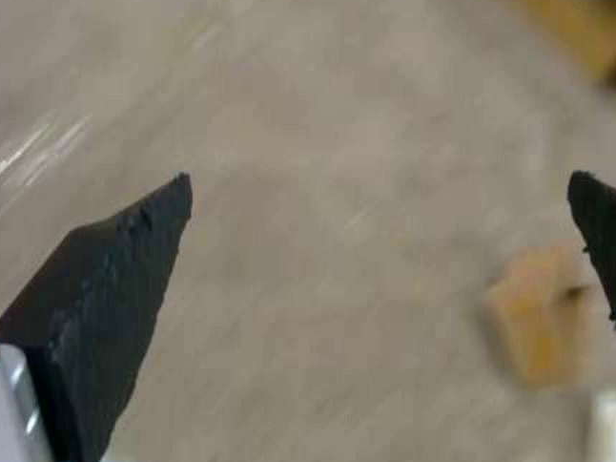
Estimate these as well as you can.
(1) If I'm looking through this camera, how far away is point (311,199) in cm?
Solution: 48 centimetres
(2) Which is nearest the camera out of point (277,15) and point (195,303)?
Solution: Point (195,303)
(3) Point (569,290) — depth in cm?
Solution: 51 centimetres
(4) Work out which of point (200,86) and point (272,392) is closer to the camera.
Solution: Point (272,392)
